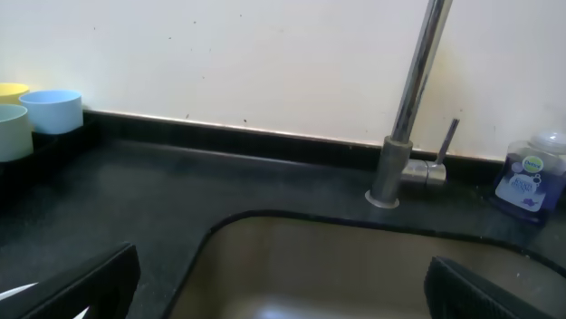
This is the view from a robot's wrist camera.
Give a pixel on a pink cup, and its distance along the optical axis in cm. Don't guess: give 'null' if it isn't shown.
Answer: null
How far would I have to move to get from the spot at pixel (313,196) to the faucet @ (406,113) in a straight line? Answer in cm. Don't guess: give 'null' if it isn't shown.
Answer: 17.3 centimeters
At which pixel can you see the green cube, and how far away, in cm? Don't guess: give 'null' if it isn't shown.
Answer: null
